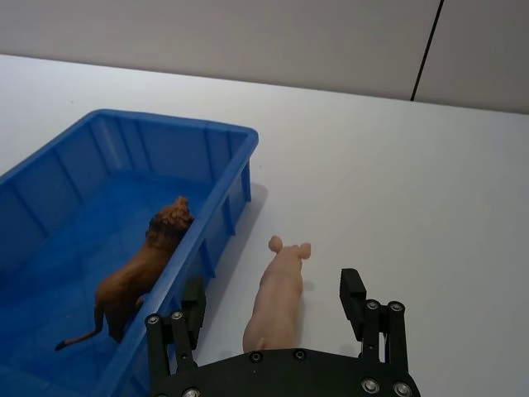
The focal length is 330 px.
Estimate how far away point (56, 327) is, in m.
0.23
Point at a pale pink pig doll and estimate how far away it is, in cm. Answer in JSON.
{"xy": [280, 285], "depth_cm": 20.4}
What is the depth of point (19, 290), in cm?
25.5
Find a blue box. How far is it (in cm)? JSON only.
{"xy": [78, 174], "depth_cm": 31.5}
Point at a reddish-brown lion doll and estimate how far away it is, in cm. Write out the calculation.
Location: (147, 266)
Edges: (94, 335), (187, 200)
Size in the image = sqrt((187 - 94)^2 + (335 - 200)^2) = 164 px
Physical size: about 10.6 cm
Depth = focal length * physical size / size in the image = 330 * 10.6 / 164 = 21.3 cm
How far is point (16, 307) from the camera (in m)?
0.24
